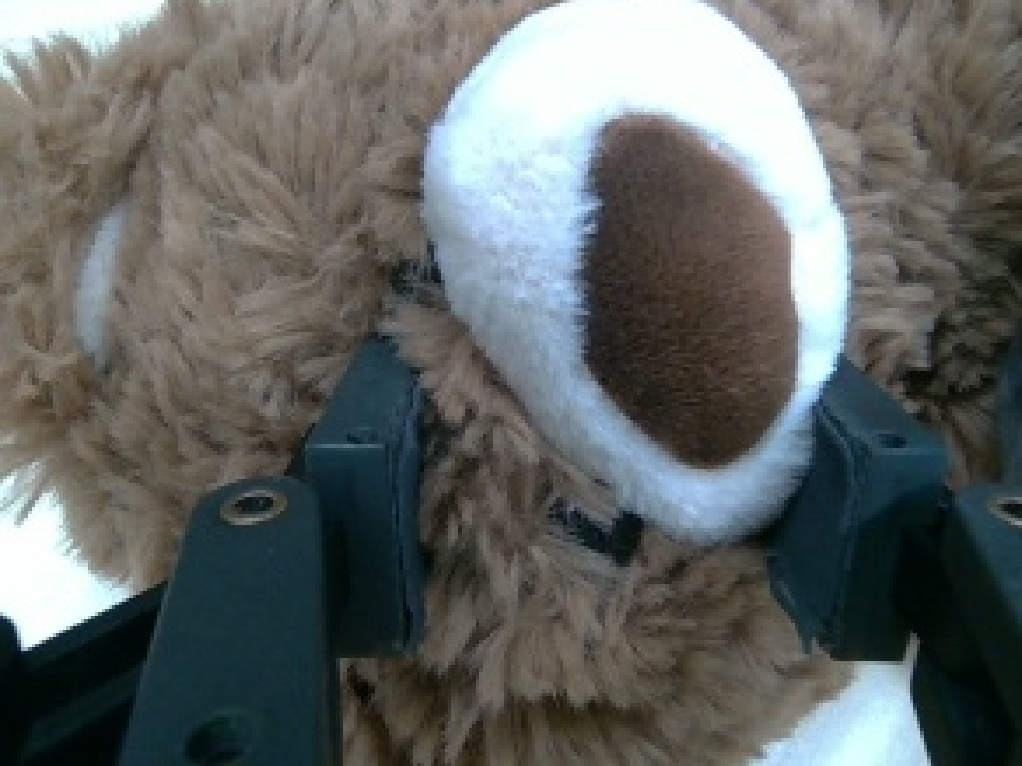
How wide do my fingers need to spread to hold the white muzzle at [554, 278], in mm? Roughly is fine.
Approximately 47 millimetres.
